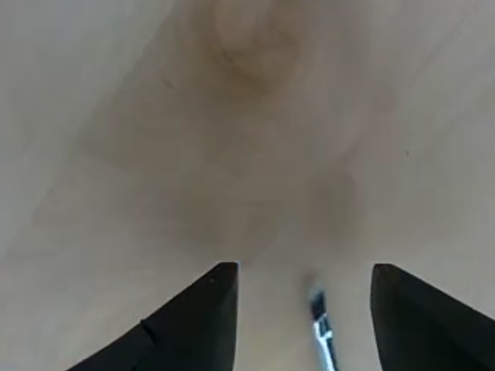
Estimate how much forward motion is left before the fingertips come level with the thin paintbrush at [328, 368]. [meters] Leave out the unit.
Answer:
0.009
